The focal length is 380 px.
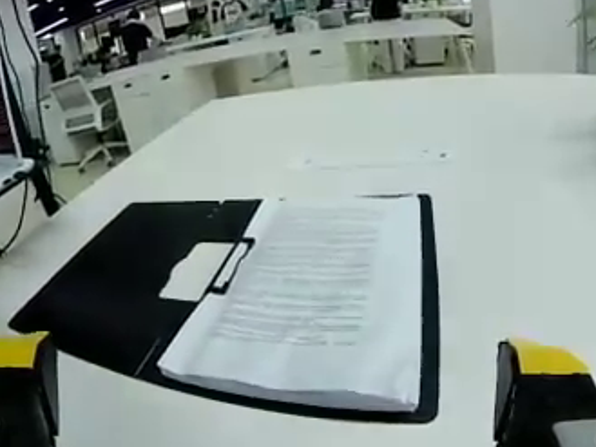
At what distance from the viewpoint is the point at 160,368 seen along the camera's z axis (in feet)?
0.999

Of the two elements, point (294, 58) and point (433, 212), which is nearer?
point (433, 212)

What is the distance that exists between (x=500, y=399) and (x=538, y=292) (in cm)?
29.0

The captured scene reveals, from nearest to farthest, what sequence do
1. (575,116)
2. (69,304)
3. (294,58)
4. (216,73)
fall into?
(69,304) → (575,116) → (294,58) → (216,73)

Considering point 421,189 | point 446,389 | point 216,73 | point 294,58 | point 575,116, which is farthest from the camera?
point 216,73

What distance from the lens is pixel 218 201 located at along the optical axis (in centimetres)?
57.7

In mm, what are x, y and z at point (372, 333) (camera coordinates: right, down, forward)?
(61, 90, 298)

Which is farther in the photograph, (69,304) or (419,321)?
(69,304)

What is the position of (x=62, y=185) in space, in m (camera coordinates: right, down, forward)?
(-1.990, -0.281, 2.794)

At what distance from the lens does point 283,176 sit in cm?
61.7

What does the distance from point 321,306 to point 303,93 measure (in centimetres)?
88.4

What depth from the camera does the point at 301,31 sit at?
3.104 metres

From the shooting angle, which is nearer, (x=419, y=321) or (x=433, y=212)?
(x=419, y=321)

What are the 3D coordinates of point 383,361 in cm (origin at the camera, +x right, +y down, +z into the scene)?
(6.5, 10.5, 27.3)

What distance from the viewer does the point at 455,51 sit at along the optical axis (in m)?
4.246

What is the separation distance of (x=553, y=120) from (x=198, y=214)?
0.694 m

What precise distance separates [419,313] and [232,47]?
3.106 m

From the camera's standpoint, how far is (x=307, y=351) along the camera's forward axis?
29.5 centimetres

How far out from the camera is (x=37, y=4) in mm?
4238

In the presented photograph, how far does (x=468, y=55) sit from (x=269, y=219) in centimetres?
441.8

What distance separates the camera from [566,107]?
2.217 ft

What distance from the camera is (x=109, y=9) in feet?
16.229

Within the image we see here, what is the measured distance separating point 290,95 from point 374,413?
1.004m
